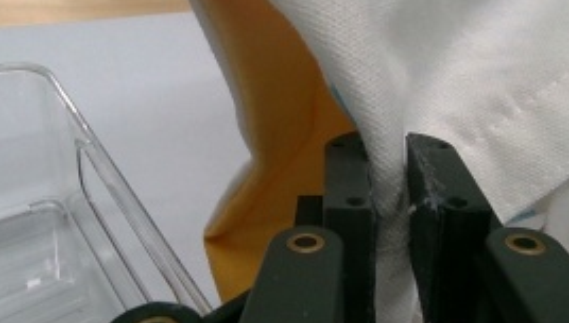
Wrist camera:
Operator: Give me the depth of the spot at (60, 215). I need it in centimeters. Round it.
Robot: Around 24 centimeters.
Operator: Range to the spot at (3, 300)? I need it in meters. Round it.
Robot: Around 0.21 meters.
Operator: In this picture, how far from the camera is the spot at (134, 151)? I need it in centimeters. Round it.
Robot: Around 28 centimeters.
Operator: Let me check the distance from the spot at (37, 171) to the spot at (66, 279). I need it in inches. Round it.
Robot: Around 3 inches.
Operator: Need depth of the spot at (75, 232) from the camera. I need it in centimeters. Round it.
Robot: Around 23 centimeters.
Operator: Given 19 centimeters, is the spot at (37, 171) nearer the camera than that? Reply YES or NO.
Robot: NO.
